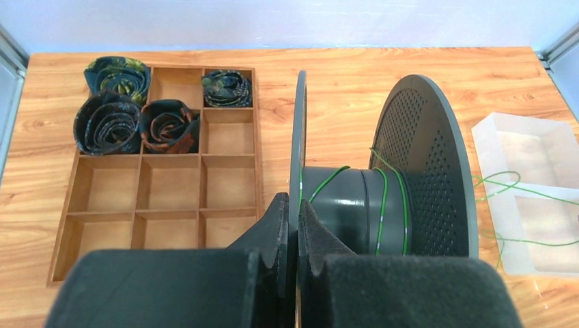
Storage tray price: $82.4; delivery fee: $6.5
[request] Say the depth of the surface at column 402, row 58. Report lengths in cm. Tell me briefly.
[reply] 65.7 centimeters, roughly.
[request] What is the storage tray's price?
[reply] The storage tray's price is $82.4.
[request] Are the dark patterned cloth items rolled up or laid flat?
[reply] They are rolled up.
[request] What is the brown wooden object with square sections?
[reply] It is a compartment organizer tray.
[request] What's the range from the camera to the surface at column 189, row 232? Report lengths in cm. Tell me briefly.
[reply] Maybe 43.7 centimeters.
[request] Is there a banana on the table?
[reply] No, there is no banana in view.
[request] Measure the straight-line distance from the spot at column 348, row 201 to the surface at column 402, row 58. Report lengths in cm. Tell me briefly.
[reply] About 59.7 centimeters apart.
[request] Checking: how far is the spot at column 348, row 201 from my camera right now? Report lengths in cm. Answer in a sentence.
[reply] Its depth is about 16.5 centimeters.
